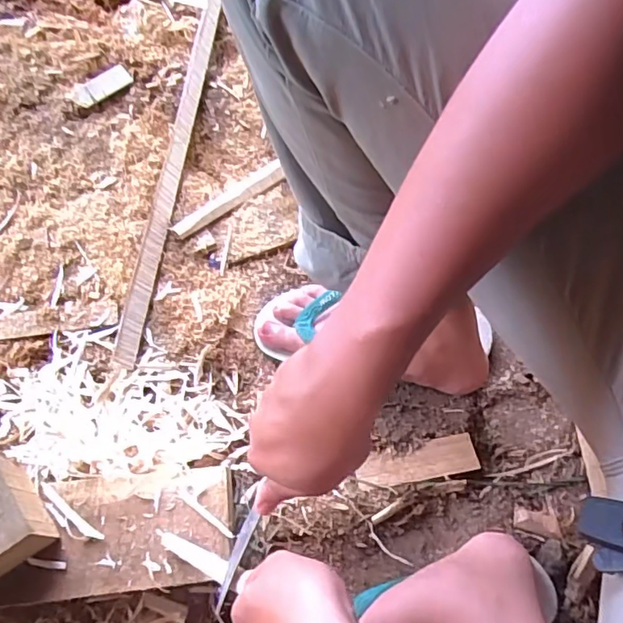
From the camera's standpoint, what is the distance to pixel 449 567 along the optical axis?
0.471m

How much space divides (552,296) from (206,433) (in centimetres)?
35.5

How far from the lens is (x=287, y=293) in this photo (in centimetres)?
61.9

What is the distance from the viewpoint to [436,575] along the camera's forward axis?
46.7 cm

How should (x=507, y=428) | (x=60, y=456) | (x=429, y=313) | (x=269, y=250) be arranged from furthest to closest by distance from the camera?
(x=269, y=250), (x=507, y=428), (x=60, y=456), (x=429, y=313)

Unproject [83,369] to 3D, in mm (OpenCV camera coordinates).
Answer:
(-235, 59, 560)

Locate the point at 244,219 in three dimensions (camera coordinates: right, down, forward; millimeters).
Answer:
(-81, -110, 650)

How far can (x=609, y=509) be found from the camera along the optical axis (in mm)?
327

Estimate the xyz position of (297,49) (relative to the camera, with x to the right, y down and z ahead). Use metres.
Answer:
(-0.008, -0.148, 0.308)

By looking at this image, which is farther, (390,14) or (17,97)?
(17,97)

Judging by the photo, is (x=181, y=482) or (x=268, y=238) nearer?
(x=181, y=482)

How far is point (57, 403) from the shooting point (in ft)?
1.792

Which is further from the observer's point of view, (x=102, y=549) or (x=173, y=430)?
(x=173, y=430)

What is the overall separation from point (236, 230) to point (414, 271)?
0.403m

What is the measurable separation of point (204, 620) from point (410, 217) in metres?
0.433

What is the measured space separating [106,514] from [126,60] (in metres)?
0.567

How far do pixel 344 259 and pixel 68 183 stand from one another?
37.3cm

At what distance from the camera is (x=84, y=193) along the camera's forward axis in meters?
0.642

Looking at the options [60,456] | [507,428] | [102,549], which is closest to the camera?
[102,549]

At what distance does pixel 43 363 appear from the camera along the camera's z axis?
0.564m

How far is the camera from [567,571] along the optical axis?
20.43 inches

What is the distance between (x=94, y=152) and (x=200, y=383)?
12.70 inches

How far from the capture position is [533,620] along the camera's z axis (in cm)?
41.9
